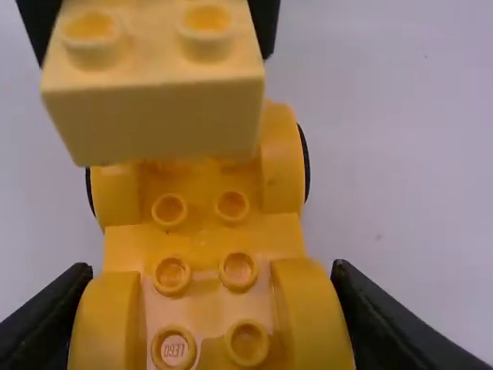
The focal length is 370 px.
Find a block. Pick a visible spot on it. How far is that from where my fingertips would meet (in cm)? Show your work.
Where the fingertips would meet: at (209, 283), depth ≈ 9.5 cm
Block: at (154, 69), depth ≈ 5.3 cm
Forward = object depth − fingertip depth = 5.3 − 9.5 = -4.2 cm
Right of the fingertips ≈ -0.8 cm
Down from the fingertips ≈ -4.6 cm
Distance = √(forward² + right² + down²) = √((-4.2)² + (-0.8)² + (-4.6)²) = 6.3 cm
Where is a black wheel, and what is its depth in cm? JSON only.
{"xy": [303, 139], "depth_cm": 10.4}
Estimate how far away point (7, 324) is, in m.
0.064
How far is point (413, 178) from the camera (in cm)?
12.4
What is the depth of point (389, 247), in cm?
11.2
